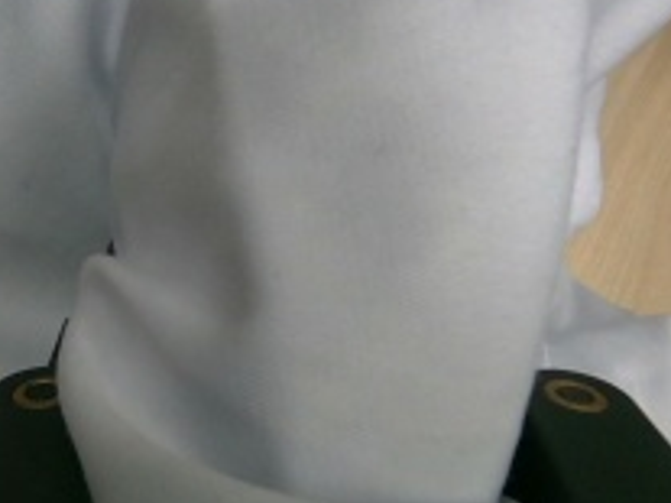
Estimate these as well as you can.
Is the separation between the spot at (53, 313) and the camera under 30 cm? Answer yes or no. yes
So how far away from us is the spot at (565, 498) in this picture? I'd say 6.6 cm.
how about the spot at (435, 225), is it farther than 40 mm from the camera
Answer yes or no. yes
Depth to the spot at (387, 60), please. It's roughly 6.6 cm from the lens.
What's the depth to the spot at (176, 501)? Roughly 6.2 cm.
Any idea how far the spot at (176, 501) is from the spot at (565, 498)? Straight line: 3.4 cm.
